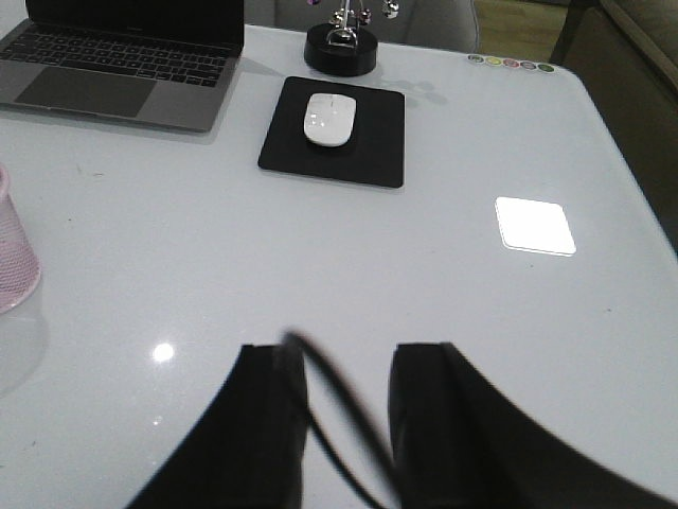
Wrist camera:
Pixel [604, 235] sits 56 cm from the camera.
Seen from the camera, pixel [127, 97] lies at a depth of 62 cm.
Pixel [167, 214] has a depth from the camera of 51 cm.
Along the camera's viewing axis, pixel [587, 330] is 46 cm out.
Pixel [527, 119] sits 71 cm from the camera.
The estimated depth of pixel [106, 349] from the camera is 40 cm.
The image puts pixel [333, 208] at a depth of 54 cm.
